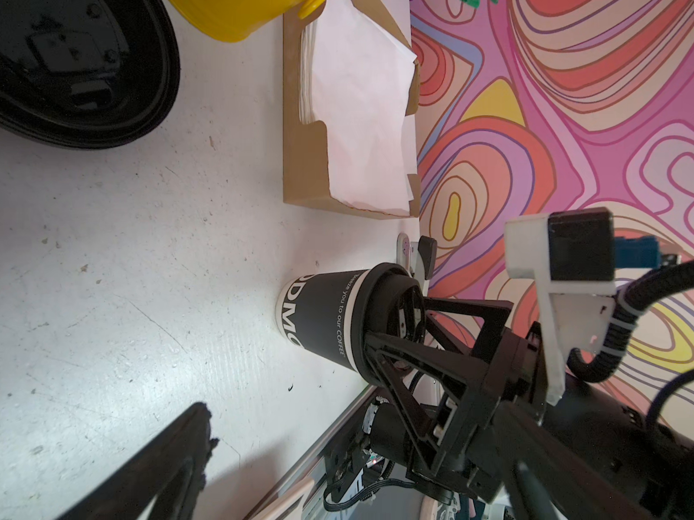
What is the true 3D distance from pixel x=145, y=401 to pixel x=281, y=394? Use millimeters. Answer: Roughly 122 millimeters.
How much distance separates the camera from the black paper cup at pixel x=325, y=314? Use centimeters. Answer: Roughly 23.4 centimeters.
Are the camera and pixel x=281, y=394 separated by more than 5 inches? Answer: Yes.
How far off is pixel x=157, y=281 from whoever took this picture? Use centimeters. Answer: Roughly 19.3 centimeters.
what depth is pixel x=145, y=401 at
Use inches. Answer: Roughly 7.4 inches.
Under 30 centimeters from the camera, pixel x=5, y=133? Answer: Yes.
